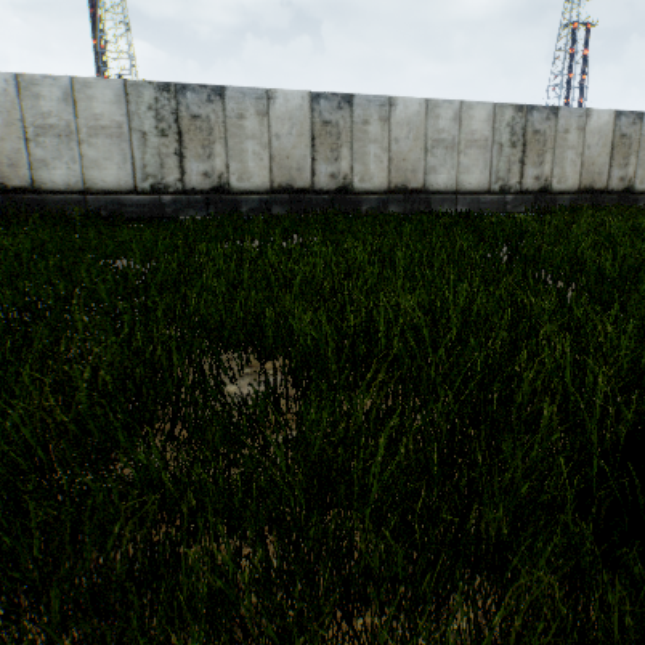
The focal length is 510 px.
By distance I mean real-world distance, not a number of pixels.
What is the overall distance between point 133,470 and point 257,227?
10.1 metres

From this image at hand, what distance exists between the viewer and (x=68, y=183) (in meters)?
14.5

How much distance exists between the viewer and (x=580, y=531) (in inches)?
89.3

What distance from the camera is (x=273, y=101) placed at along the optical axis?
14703 mm

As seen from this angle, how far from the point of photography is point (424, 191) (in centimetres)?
1633

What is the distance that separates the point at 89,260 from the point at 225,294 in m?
3.00

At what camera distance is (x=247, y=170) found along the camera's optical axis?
15.2m

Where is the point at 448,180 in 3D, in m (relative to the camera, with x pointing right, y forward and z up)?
(4.19, 16.36, 4.72)

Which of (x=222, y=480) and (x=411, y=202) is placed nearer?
(x=222, y=480)

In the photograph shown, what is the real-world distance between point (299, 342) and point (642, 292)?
450 cm

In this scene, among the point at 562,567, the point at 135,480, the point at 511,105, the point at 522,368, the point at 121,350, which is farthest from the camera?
the point at 511,105

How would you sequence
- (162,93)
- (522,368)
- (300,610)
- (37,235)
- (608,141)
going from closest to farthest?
1. (300,610)
2. (522,368)
3. (37,235)
4. (162,93)
5. (608,141)

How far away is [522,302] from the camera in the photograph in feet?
19.5

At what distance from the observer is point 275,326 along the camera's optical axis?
16.0 ft

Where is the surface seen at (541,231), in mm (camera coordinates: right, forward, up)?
(5514, 12197, 2280)

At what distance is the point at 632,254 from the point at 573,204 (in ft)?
33.2

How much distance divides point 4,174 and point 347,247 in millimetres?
10625

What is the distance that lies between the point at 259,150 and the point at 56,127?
510 centimetres

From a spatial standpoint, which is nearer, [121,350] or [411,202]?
[121,350]

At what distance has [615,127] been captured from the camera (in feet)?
55.5

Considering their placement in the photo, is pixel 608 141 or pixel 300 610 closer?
pixel 300 610

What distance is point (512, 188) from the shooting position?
16.9 meters

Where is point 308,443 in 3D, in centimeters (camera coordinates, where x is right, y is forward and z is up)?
(-7, 328, -74)
